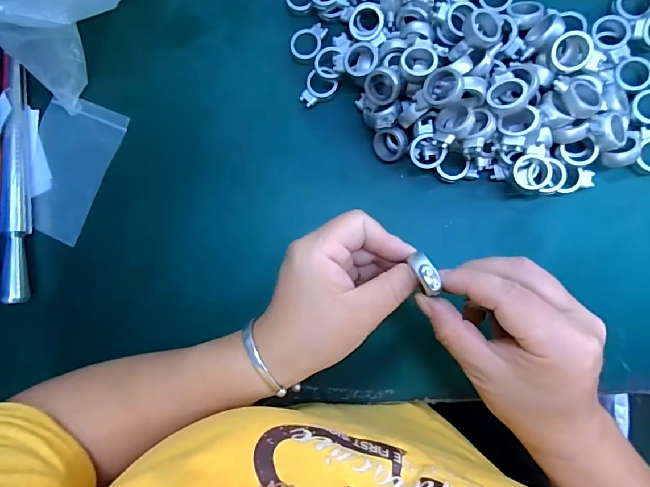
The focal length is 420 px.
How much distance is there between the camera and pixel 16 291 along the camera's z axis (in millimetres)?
343

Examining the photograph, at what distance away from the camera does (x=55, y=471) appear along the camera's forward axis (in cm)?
19.5

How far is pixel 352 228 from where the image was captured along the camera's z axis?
0.237 metres

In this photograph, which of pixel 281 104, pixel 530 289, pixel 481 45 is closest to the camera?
pixel 530 289

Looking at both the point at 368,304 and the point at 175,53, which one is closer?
the point at 368,304

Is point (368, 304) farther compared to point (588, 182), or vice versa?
point (588, 182)

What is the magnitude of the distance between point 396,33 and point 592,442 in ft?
0.967

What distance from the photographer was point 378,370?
1.087 feet

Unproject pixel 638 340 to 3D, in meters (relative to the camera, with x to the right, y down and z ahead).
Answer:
(0.229, 0.071, 0.320)

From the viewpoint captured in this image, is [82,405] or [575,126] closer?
[82,405]

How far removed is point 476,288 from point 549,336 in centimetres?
4.0

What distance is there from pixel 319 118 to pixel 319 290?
0.172 m

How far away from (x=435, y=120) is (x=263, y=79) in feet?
0.490

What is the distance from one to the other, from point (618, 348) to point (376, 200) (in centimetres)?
20.7

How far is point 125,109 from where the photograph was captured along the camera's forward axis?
362 mm

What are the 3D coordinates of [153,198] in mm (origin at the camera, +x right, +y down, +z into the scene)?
(-153, -41, 361)

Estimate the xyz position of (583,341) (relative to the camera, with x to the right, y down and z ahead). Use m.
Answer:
(0.125, 0.047, 0.209)

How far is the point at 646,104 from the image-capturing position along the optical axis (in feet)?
1.047

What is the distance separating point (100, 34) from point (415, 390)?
0.405m

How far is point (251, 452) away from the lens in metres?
0.195

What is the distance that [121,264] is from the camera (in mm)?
355

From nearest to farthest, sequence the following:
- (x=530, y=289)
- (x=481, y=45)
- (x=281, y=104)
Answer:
(x=530, y=289) < (x=481, y=45) < (x=281, y=104)

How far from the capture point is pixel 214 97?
358mm
